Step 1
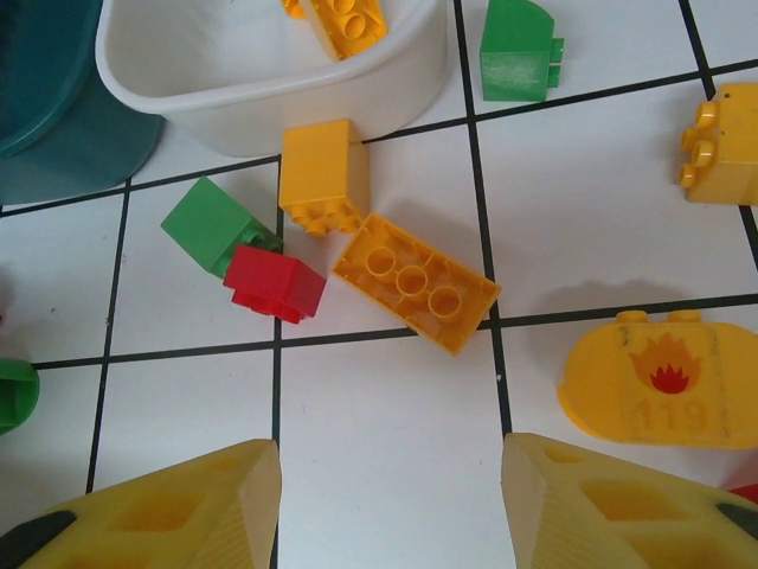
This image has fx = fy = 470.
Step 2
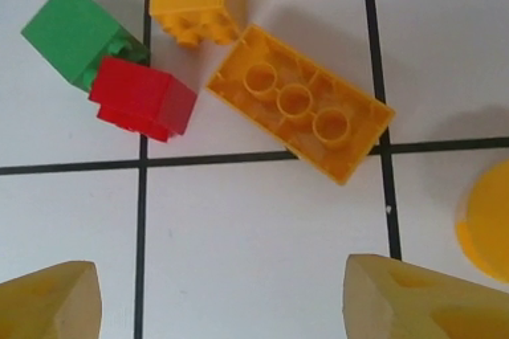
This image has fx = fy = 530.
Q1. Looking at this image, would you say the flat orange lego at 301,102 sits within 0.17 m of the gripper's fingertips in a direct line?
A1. yes

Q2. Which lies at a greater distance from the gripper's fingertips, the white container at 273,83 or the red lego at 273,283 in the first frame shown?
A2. the white container

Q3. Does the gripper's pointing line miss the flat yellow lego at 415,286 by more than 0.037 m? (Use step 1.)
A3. no

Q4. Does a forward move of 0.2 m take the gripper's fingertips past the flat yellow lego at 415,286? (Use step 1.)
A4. yes

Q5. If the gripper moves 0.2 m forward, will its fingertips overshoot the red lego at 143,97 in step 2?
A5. yes

